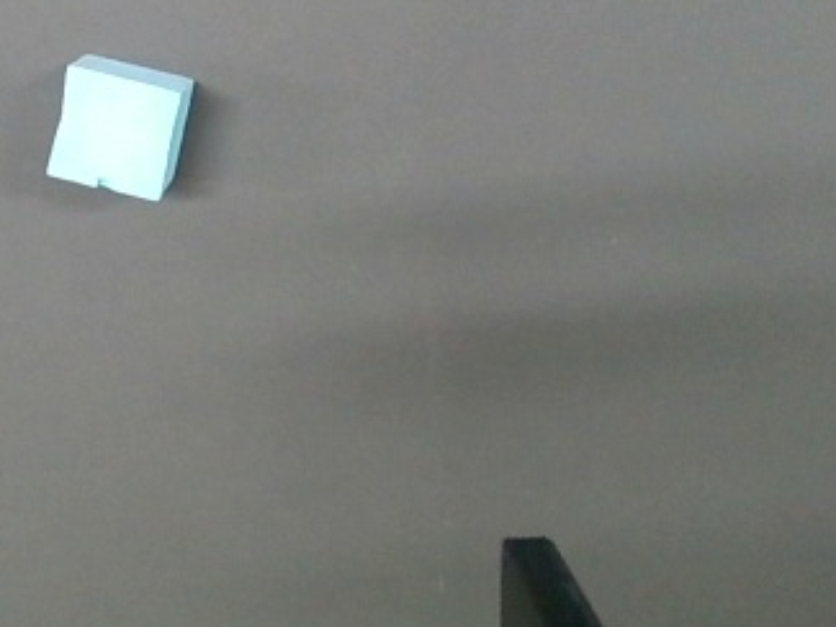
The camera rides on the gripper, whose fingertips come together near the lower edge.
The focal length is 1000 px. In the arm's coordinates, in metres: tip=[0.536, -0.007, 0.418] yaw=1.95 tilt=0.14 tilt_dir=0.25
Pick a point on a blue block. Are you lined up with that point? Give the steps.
Blue block: at (117, 129)
Where the gripper would land: (273, 171)
Error right in the image ≈ -0.079 m
Error up in the image ≈ 0.032 m
Image right, in the arm's axes = (cos(yaw), sin(yaw)) = (cos(1.95), sin(1.95)) = (-0.370, 0.929)
Image up, in the arm's axes = (-sin(yaw), cos(yaw)) = (-0.929, -0.370)
Move = error right * image right + error up * image up = -0.079 * (-0.370, 0.929) + 0.032 * (-0.929, -0.370) = (0.000, -0.085) m
New position = tip + move = (0.536, -0.007) + (0.000, -0.085) = (0.536, -0.092) m
Distance to move = sqrt(0.000^2 + (-0.085)^2) = 0.085 m
Lined up (within 0.02 m)? 0.085 >= 0.02, so no
